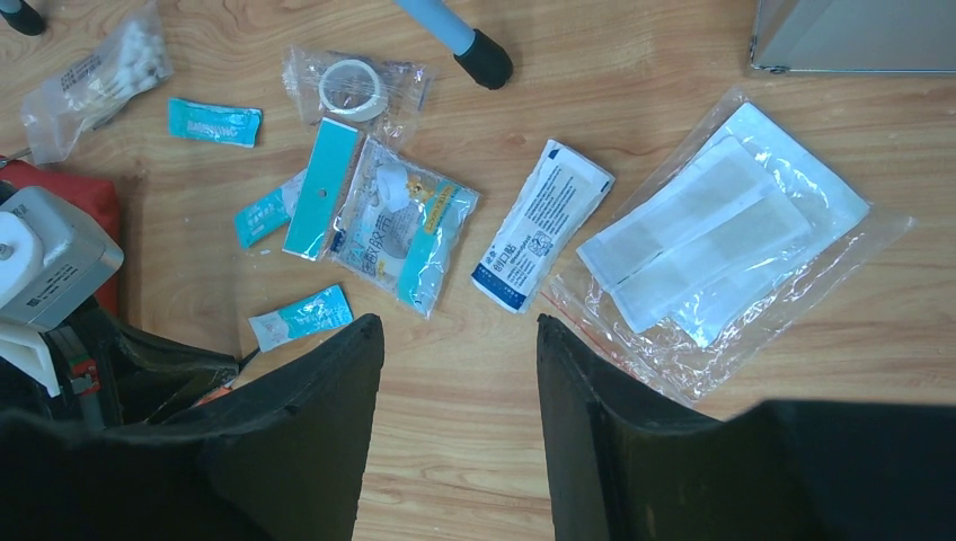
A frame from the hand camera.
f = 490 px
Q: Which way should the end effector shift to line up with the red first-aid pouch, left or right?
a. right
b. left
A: b
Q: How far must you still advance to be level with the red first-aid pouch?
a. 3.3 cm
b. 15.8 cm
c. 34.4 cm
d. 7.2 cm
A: b
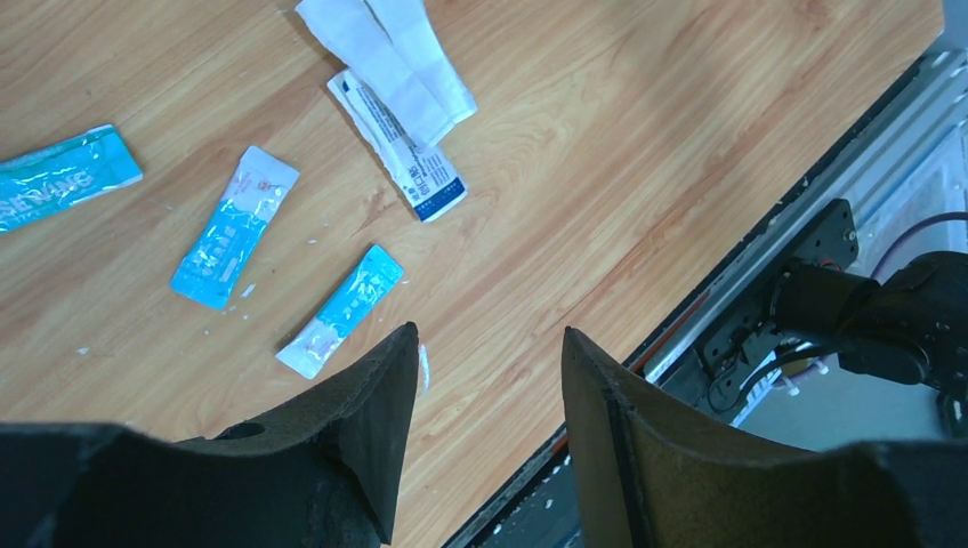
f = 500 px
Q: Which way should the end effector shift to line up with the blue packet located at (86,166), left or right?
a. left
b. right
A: a
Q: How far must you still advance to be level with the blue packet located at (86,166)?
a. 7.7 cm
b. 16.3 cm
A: a
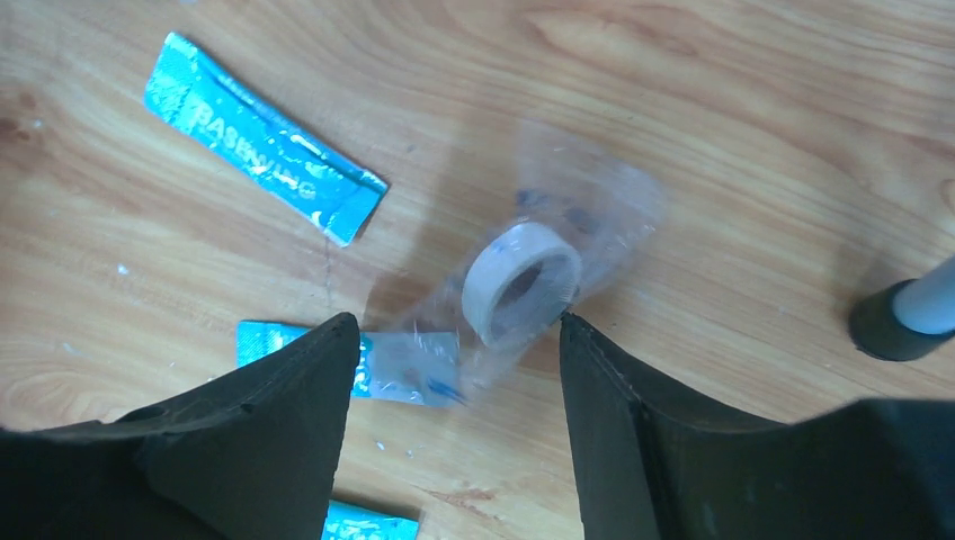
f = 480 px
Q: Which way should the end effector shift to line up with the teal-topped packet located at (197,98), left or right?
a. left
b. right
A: a
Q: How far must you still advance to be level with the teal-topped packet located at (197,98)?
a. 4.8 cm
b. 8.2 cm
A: a
